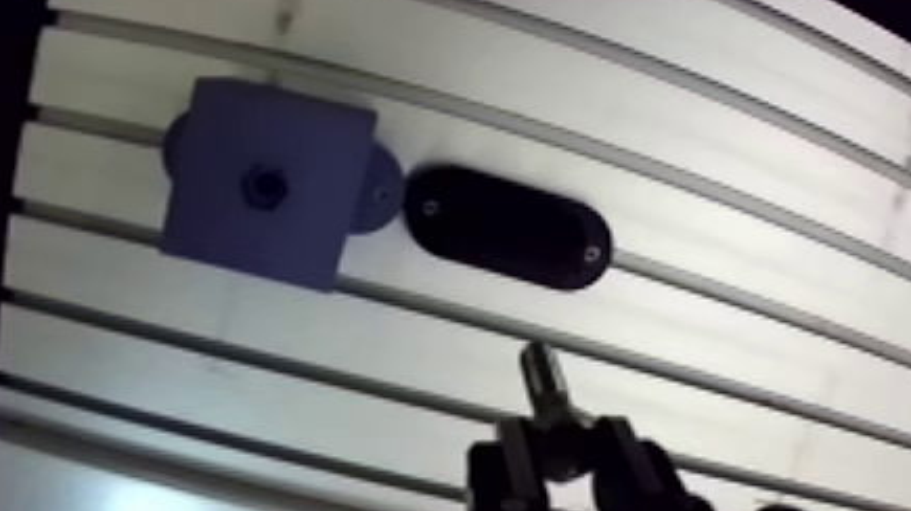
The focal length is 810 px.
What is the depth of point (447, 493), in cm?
44.7
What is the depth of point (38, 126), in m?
0.361
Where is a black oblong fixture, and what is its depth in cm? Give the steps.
Position in the image: (486, 220)
Endpoints: (405, 198), (610, 257)
Span in pixels = √((610 - 405)² + (257 - 198)²) = 213 px
Actual span ≈ 10.4 cm
Depth = focal length · actual span / span in pixels = 810 · 10.4 / 213 = 39.5 cm
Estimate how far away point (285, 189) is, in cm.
31.5
